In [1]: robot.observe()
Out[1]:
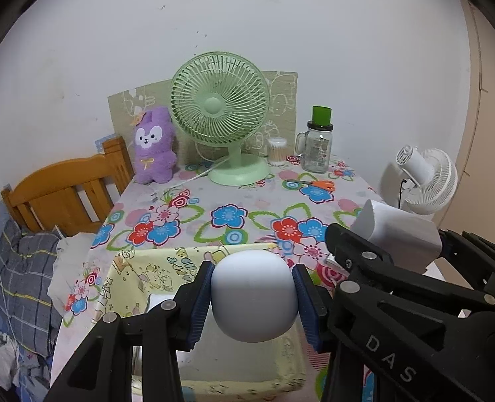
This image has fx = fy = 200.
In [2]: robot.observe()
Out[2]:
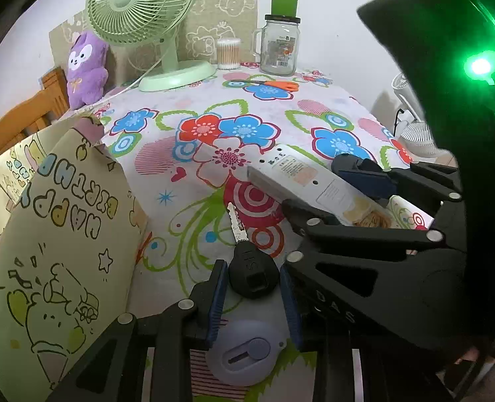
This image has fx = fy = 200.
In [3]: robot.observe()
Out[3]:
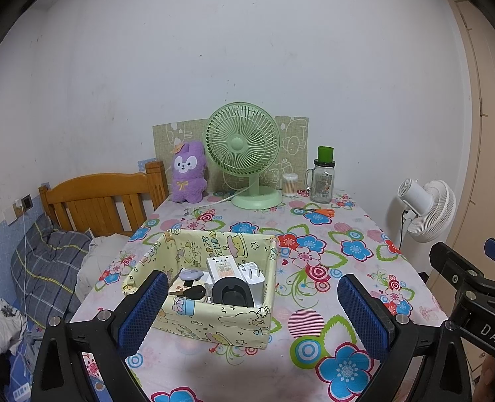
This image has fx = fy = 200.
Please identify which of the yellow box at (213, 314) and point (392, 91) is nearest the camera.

The yellow box at (213, 314).

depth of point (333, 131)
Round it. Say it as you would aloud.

Seventy-one centimetres.

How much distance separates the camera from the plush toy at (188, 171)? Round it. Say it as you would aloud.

Sixty-nine centimetres.

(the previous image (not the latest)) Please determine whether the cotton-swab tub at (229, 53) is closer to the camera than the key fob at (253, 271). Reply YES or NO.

NO.

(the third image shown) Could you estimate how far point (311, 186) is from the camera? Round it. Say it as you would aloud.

Sixty-eight centimetres.

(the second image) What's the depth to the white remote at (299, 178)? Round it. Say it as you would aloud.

Fifteen centimetres.

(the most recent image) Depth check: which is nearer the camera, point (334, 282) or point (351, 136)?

Point (334, 282).

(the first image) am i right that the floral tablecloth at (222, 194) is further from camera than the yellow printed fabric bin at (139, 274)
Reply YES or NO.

YES.

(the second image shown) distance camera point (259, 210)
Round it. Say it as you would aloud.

Sixteen centimetres.

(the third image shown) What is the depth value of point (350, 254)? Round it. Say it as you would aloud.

Forty-one centimetres.

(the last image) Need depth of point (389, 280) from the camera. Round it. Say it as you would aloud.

Thirty-two centimetres.

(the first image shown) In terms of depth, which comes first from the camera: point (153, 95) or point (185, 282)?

Point (185, 282).

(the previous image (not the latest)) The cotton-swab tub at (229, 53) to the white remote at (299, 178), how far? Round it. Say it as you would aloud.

Forty-one centimetres.

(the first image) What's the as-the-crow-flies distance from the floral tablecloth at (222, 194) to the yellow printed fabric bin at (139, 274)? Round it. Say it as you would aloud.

Thirty centimetres.

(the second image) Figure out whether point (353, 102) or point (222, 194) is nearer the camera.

Point (222, 194).

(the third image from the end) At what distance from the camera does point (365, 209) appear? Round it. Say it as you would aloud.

Eleven centimetres.

